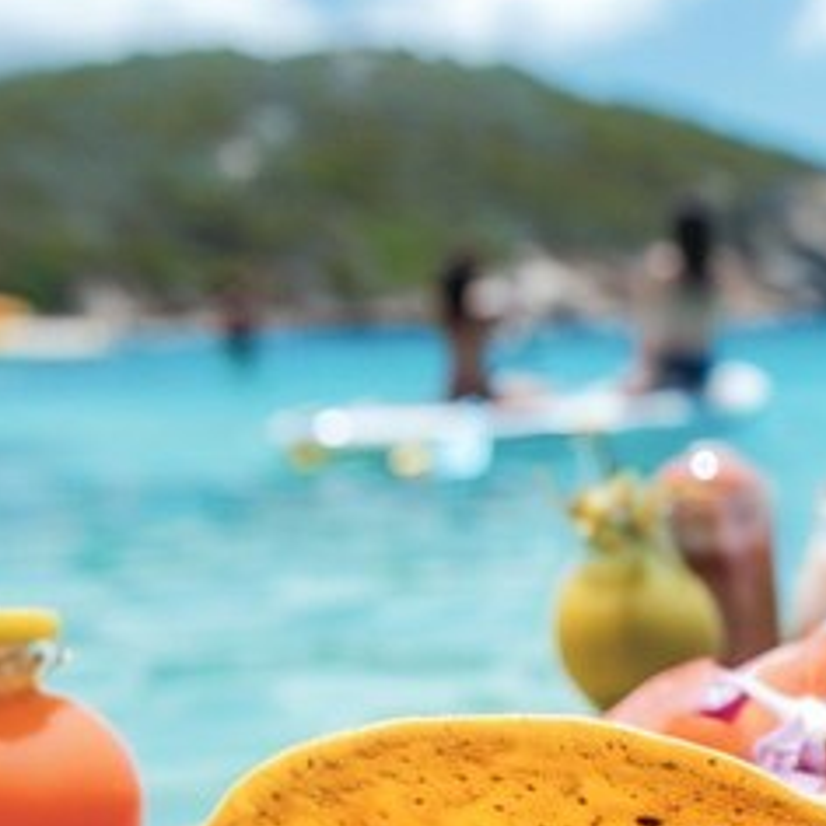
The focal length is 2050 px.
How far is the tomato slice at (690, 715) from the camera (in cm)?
50.5
